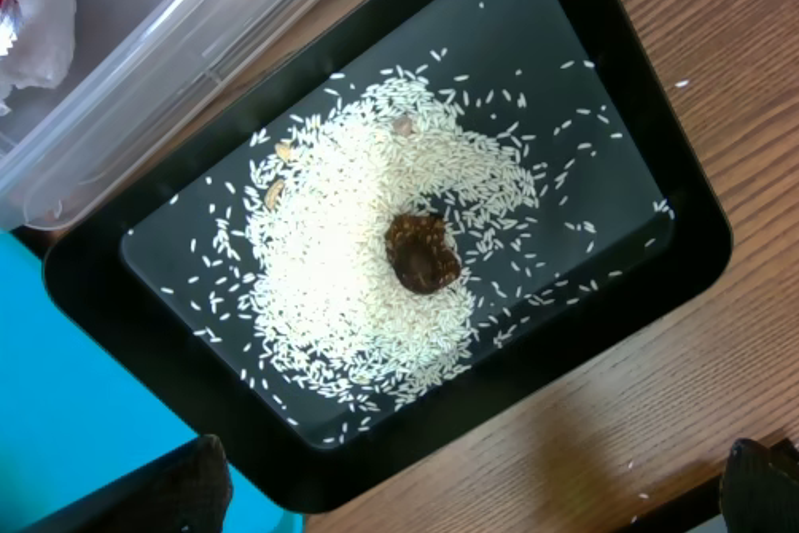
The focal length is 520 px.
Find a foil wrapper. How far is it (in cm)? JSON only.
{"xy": [5, 29], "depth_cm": 16.1}
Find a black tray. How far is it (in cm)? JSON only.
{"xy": [670, 248], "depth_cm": 28.1}
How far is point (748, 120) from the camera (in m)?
0.26
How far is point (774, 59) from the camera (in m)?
0.25
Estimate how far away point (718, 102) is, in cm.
25.9
